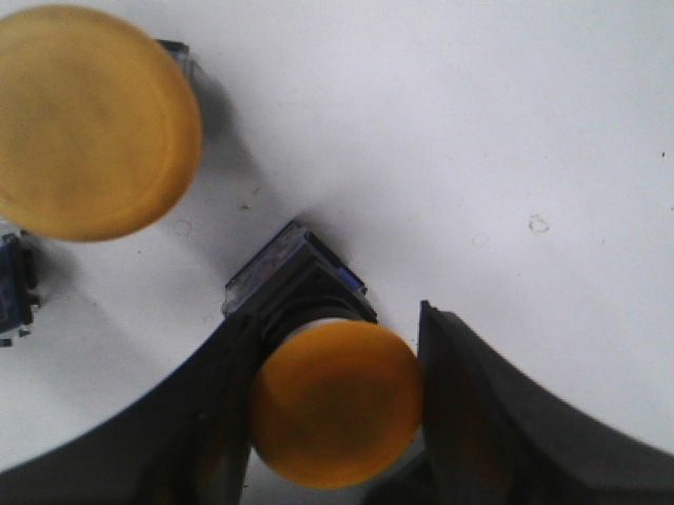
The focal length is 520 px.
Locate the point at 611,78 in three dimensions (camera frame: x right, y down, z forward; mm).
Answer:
(97, -54, 186)

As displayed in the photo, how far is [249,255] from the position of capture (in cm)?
17.3

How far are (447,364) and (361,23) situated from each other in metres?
0.109

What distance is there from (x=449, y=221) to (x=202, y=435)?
0.426 feet

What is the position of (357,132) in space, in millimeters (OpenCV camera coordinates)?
(6, -32, 170)

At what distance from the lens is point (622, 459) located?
64mm

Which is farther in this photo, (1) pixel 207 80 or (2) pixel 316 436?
(1) pixel 207 80

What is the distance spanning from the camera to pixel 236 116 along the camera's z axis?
160 mm

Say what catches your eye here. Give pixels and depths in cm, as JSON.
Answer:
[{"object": "yellow button", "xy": [335, 402], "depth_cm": 10.5}]

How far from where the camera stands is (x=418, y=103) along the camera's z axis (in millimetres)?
172

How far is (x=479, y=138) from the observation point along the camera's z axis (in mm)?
181

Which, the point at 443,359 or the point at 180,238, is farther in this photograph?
the point at 180,238

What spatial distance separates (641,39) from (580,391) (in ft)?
0.463

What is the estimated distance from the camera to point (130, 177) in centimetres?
8.7

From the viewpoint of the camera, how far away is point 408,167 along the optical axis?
17.7 centimetres

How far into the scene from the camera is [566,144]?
7.43 inches

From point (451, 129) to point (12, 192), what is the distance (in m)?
0.134

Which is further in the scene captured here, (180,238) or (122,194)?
(180,238)
